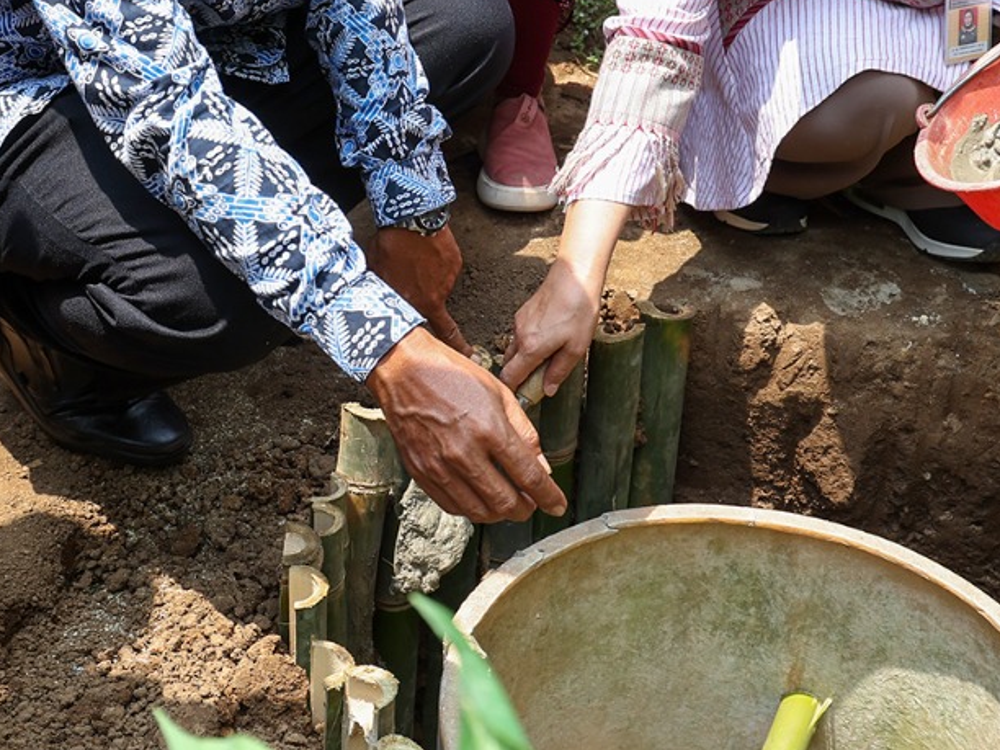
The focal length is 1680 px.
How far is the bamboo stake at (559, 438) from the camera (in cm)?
257.4
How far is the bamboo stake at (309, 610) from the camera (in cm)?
213.3
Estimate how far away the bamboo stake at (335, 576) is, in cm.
224.8
